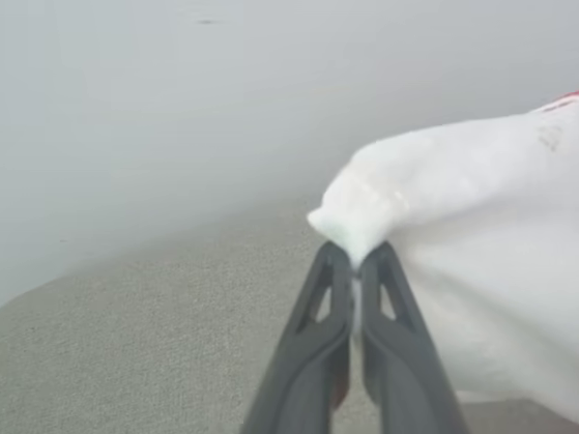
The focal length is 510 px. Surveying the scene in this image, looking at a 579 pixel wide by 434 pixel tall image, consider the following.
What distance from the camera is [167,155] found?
0.627 metres

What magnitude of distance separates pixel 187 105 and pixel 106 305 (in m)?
0.235

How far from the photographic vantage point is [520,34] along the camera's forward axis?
562 mm

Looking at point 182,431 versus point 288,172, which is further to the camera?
point 288,172

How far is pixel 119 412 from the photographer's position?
0.382 meters

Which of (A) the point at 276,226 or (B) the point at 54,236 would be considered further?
(B) the point at 54,236

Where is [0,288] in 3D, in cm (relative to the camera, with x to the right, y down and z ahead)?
(-37.7, 9.5, 73.0)

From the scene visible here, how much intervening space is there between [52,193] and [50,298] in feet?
0.566

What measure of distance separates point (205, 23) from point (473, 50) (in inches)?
11.81

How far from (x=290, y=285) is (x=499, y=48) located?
381 mm

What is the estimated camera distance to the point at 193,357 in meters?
0.401

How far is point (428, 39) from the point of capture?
0.560 m

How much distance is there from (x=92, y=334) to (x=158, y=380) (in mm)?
96

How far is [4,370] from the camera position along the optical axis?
0.458m

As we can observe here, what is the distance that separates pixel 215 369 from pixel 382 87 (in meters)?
0.373

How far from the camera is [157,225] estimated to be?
0.688 metres

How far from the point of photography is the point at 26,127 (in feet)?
1.948

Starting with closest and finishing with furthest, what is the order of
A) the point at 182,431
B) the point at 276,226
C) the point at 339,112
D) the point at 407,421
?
1. the point at 407,421
2. the point at 182,431
3. the point at 276,226
4. the point at 339,112

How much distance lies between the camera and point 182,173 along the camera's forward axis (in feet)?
2.108

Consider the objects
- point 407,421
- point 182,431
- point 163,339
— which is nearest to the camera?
point 407,421

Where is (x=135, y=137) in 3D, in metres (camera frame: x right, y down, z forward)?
(-0.172, -0.090, 0.610)

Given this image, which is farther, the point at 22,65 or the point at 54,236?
the point at 54,236

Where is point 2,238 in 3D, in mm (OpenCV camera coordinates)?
(-349, 27, 682)
